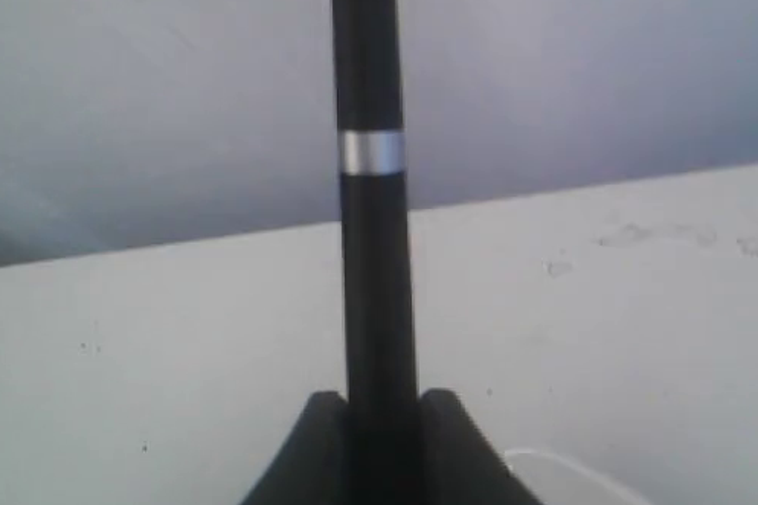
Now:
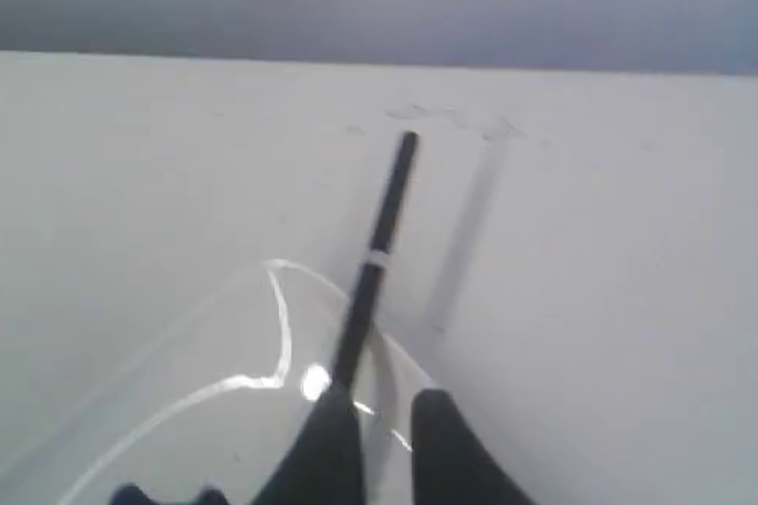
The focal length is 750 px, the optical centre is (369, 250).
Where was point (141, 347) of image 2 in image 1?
out of view
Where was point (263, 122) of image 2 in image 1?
[441, 275]
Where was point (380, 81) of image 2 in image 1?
[578, 206]
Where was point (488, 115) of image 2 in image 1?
[741, 222]
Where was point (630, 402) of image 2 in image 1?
out of view
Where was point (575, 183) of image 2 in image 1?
out of view
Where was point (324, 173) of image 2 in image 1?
[529, 323]
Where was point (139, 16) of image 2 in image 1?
[286, 192]
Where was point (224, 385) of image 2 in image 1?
out of view
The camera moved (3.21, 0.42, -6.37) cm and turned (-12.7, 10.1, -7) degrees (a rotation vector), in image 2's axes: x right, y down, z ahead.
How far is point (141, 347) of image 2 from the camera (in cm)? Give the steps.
In image 1: out of view, so can't triangulate
Depth by eye ≈ 35.1 cm
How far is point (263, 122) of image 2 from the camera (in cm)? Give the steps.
In image 1: (441, 275)
Lens distortion: small
With the camera's turn undone = (441, 275) rotated by (12.7, -10.1, 7) degrees = (315, 108)
Disparity in x = 315 - 263 = 52 px
Pixels from centre = 315 - 369 = -54 px
Depth = (focal length × move right - pixels from centre × move ahead) / disparity = (750 × 3.21 - (-54) × (-6.37)) / 52 = (2407.5 - 343.98) / 52 = 2063.52 / 52 = 39.7 cm
